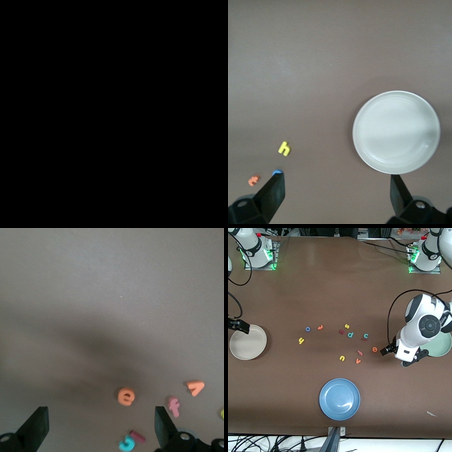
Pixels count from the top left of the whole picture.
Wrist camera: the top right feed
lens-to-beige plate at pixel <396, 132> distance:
426 mm
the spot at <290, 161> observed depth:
474 mm
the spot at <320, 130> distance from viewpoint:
451 mm
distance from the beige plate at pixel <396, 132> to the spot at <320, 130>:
185 mm
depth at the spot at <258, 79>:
449 mm
